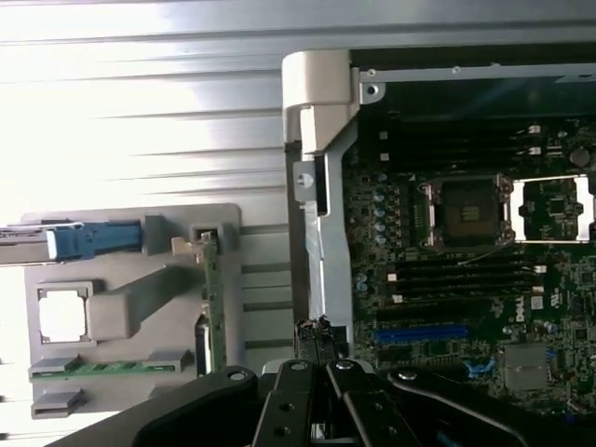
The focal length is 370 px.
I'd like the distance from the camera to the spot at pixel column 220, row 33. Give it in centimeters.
36.8 cm.

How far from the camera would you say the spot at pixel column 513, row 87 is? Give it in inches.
10.5 in.

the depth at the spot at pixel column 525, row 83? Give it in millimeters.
259 mm.

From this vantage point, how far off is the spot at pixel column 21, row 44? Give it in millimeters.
366 mm.

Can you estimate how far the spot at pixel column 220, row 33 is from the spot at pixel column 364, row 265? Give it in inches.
10.9 in.

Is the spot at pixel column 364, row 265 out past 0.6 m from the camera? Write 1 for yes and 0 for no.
0

